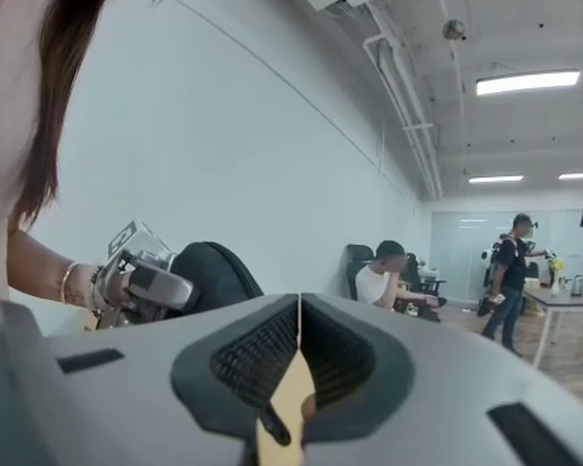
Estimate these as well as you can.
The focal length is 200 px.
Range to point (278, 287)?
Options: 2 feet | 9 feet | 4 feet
4 feet

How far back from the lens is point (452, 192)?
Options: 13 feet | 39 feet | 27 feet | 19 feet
13 feet

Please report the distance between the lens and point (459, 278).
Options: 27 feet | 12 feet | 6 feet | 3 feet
12 feet

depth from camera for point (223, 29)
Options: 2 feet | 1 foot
2 feet

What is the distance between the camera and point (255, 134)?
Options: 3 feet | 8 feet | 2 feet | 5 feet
3 feet

